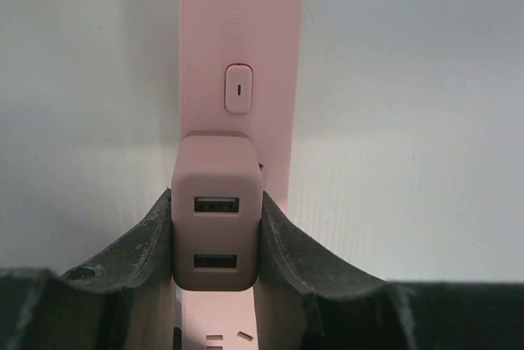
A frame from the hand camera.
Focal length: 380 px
Prompt: width of the plug @ (216, 183)? Answer in mm. Just the number.
Response: 25

Prompt: Need the plug @ (216, 183)'s length. Answer in mm. Just the number.
Response: 47

